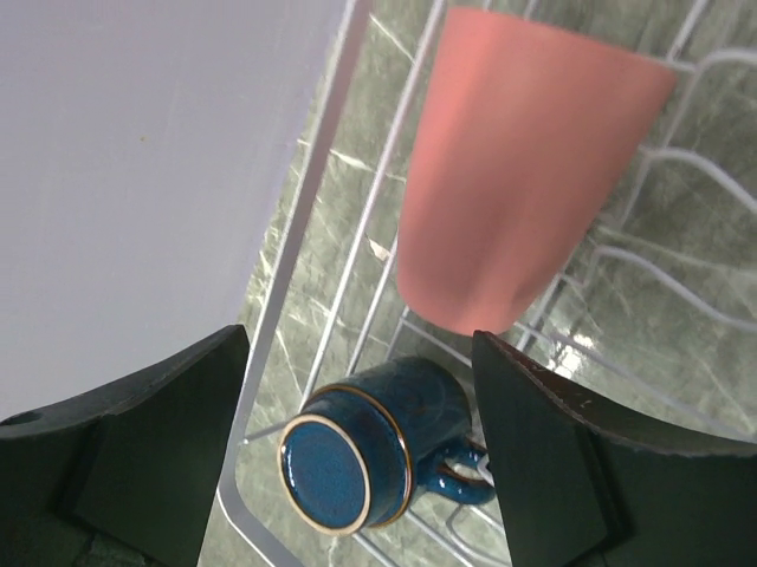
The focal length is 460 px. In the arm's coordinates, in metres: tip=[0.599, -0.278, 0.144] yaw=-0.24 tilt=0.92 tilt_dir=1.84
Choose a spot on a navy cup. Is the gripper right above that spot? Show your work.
Navy cup: pixel (374, 440)
Spot straight below the gripper: (416, 322)
Error right in the picture ≈ -0.009 m
Error up in the picture ≈ -0.044 m
Picture right, in the arm's axes = (cos(yaw), sin(yaw)) = (cos(-0.24), sin(-0.24)) = (0.971, -0.238)
Picture up, in the arm's axes = (-sin(yaw), cos(yaw)) = (0.238, 0.971)
Move = error right × picture right + error up × picture up = -0.009 × (0.971, -0.238) + (-0.044) × (0.238, 0.971) = (-0.019, -0.041) m
New position = tip + move = (0.599, -0.278) + (-0.019, -0.041) = (0.580, -0.319) m
Distance to move = √((-0.019)² + (-0.041)²) = 0.045 m
Lined up (within 0.02 m)? 0.045 ≥ 0.02, so no
